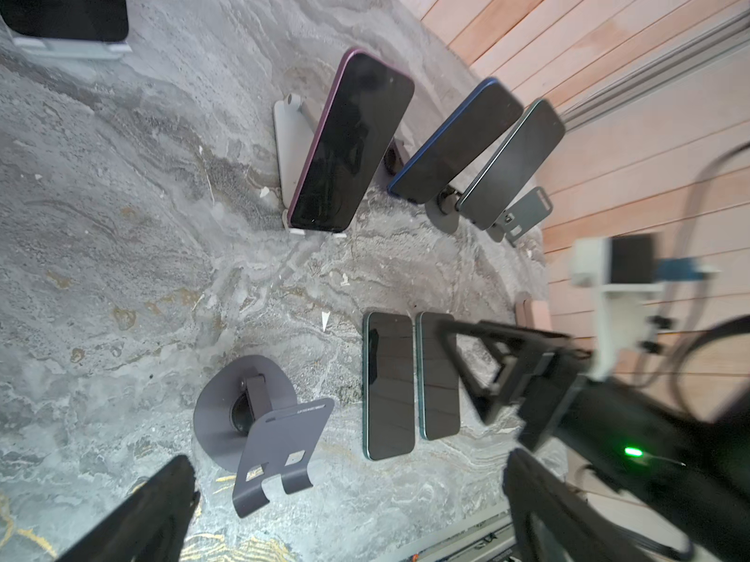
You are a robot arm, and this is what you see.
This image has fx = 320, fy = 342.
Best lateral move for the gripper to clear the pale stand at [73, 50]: right.
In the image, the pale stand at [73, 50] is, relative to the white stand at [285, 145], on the left.
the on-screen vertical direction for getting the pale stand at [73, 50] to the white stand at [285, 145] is down
